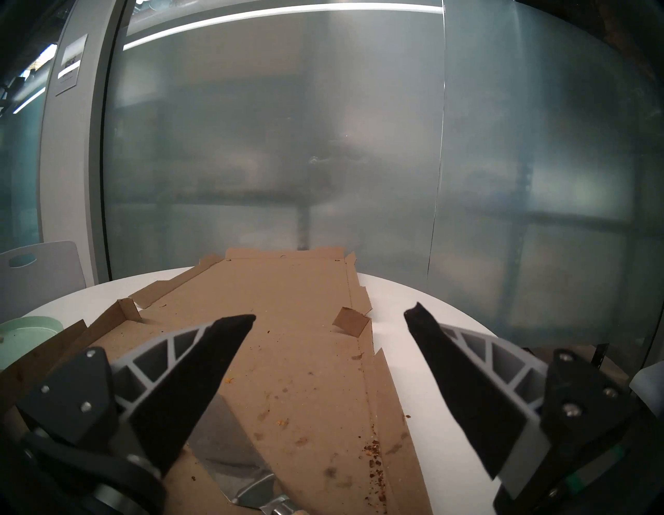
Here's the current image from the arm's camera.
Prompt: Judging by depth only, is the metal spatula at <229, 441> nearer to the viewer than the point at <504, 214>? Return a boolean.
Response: true

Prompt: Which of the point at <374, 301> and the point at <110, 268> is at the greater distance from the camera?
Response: the point at <110, 268>

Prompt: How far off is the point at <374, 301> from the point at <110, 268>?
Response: about 121.3 cm

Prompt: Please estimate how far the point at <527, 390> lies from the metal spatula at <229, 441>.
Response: about 24.8 cm

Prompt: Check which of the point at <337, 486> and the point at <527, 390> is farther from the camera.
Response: the point at <337, 486>

